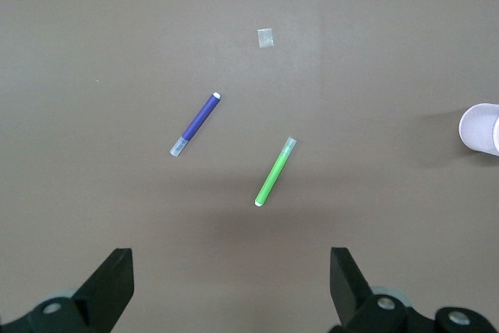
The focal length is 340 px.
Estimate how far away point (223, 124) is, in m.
0.581
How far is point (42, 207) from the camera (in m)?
0.611
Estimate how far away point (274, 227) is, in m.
0.592
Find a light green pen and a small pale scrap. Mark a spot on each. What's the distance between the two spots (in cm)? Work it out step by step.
Light green pen: at (278, 166), depth ≈ 57.4 cm
Small pale scrap: at (265, 34), depth ≈ 56.4 cm
Offset across the image ≈ 22.5 cm
Depth offset = 57.4 − 56.4 = 1.0 cm
Distance = √(offset across the image² + depth offset²) = √(22.5² + 1.0²) = 22.5 cm
